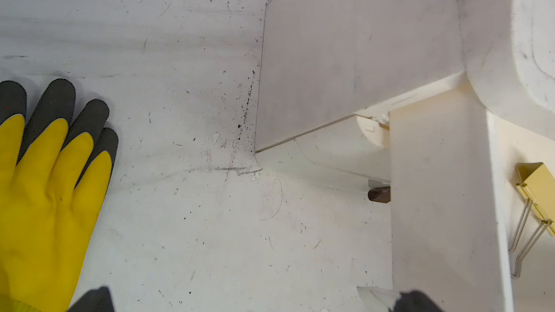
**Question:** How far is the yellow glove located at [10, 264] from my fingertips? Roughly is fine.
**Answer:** 23 cm.

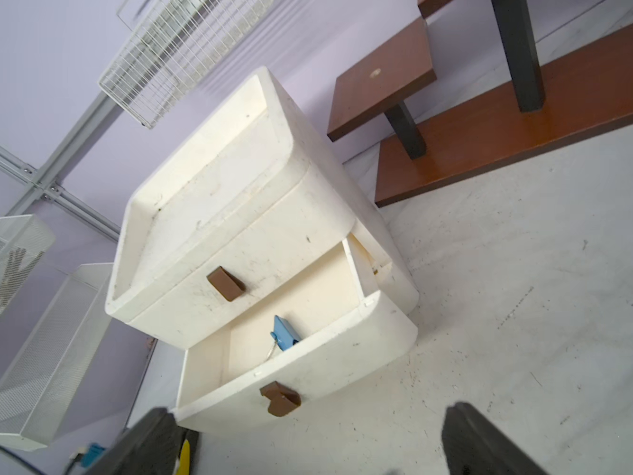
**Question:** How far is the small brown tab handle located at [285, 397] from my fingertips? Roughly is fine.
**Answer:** 23 cm.

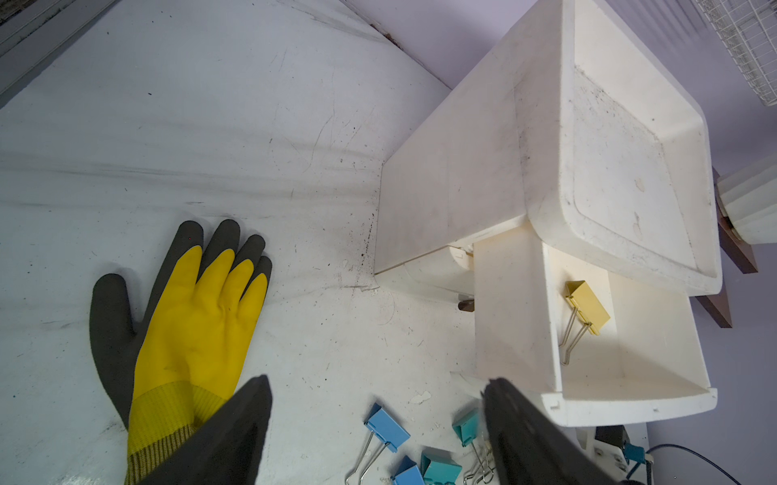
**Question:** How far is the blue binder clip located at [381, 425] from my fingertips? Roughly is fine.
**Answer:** 27 cm.

